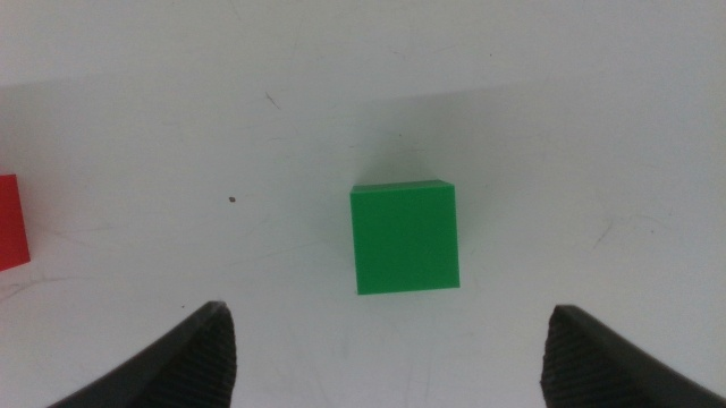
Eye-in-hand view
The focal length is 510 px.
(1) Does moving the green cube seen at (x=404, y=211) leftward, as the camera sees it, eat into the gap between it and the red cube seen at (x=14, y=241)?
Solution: yes
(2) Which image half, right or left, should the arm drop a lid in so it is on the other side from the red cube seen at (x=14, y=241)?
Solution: right
